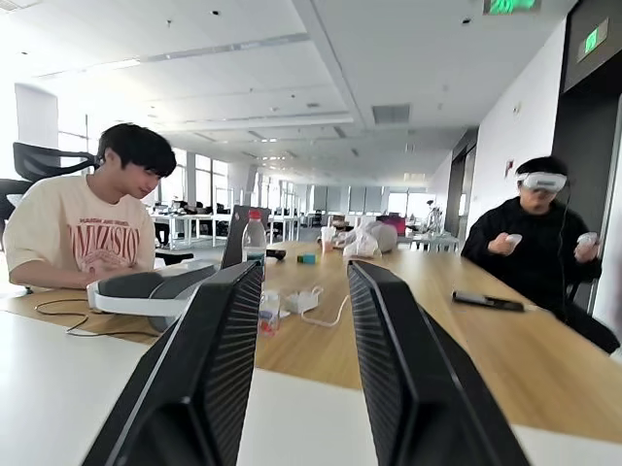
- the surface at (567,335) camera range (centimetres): 61
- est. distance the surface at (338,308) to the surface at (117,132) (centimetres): 84
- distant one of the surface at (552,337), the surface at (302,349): surface at (552,337)
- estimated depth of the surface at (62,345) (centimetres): 47
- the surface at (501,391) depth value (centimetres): 40
